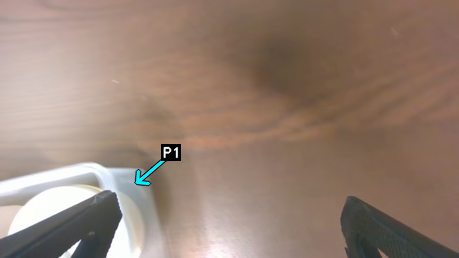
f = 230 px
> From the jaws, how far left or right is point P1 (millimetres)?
left 110
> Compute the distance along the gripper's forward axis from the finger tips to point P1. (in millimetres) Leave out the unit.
156
